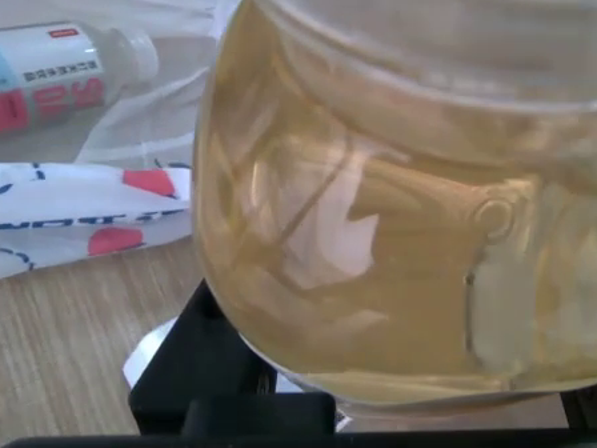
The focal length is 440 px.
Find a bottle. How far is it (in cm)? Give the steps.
Location: (32, 75)
Edge pixels: (40, 24), (50, 126)
Apparent size = √((50 - 40)² + (126 - 24)²) = 102 px
Actual size ≈ 6.2 cm
Depth = focal length × actual size / apparent size = 440 × 6.2 / 102 = 26.7 cm
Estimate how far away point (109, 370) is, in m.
0.238
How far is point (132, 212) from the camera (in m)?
0.220
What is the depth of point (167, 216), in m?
0.247
